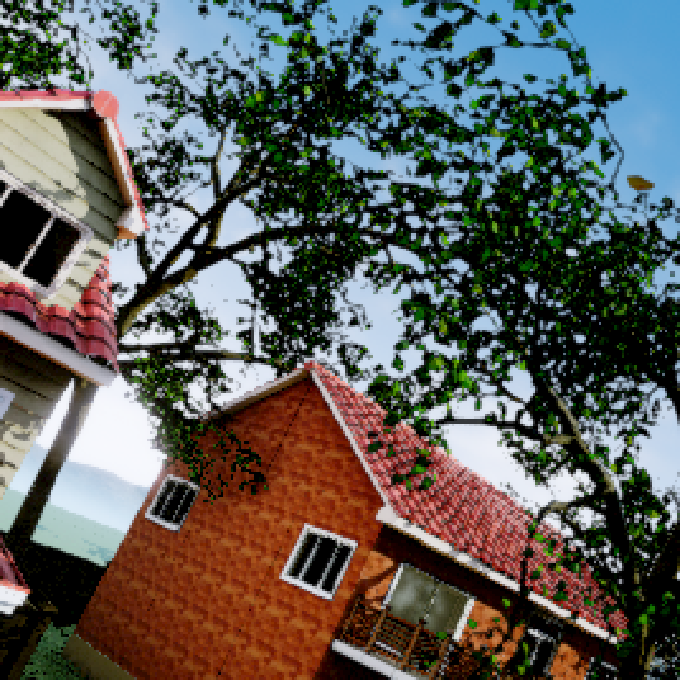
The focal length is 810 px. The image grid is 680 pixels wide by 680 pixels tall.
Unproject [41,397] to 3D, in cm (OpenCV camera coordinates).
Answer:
(-382, 88, 1209)

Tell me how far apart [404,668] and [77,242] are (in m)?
9.86

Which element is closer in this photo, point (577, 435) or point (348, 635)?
point (577, 435)

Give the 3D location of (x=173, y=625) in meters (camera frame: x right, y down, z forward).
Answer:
(-4.07, 7.46, 21.62)

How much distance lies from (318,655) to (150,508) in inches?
370

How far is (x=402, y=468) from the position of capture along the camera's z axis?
2039 centimetres

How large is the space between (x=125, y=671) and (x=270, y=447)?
22.4 feet

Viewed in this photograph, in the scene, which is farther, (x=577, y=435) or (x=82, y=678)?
(x=82, y=678)

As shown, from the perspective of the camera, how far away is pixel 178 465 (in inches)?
1004

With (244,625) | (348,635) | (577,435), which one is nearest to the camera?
(577,435)

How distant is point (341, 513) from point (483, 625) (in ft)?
16.7

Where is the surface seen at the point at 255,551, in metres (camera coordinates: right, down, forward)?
(-1.97, 5.43, 20.89)

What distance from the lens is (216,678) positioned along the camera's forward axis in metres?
19.4

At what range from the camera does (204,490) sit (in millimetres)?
23878

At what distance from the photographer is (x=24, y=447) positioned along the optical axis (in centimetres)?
1196

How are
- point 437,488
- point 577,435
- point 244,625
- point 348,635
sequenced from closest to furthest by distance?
point 577,435 → point 348,635 → point 244,625 → point 437,488

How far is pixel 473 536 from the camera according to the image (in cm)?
2024

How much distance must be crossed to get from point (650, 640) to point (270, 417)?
14.4 m

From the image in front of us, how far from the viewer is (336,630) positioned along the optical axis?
1756 centimetres

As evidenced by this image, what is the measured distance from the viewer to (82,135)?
1228 cm

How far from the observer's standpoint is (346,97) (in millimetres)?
19965

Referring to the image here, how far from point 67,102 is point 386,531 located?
10676 millimetres

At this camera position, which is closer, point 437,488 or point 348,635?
point 348,635
